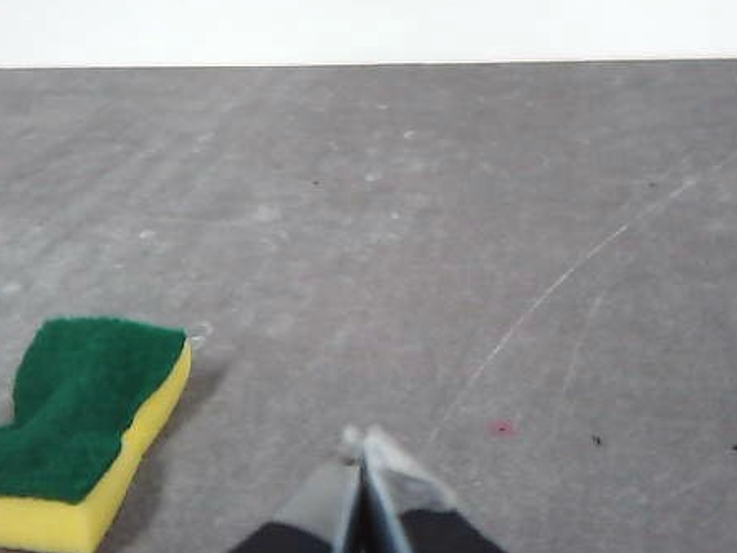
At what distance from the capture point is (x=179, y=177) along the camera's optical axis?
0.549 m

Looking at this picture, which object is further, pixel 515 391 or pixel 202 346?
pixel 202 346

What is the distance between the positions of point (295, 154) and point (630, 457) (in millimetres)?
367

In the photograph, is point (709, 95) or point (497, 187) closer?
point (497, 187)

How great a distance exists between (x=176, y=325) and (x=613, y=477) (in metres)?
0.225

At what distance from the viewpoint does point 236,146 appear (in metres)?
0.599

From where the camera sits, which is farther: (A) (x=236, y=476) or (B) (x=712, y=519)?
(A) (x=236, y=476)

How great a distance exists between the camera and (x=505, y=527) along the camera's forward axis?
26.6 cm

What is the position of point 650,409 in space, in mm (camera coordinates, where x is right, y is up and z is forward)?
(118, -56, 313)

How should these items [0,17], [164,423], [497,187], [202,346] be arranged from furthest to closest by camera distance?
[0,17] > [497,187] > [202,346] > [164,423]

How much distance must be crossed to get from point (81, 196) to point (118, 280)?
133 mm

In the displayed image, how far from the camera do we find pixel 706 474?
0.282 m

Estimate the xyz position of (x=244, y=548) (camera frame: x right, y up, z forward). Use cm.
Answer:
(-1.5, -3.3, 8.8)

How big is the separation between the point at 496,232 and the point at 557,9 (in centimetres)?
37.0

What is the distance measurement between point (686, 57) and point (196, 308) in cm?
56.3

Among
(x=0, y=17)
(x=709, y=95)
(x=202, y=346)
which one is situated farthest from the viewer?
(x=0, y=17)

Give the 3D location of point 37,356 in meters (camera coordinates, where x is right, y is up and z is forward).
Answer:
(-0.139, -0.034, 0.312)

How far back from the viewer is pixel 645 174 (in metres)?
0.510

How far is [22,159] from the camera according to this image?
1.963 feet

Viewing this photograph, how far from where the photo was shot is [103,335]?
0.315 m

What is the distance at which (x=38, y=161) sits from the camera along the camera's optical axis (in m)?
0.593

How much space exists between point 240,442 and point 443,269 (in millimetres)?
163

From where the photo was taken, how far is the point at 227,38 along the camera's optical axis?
2.581 feet
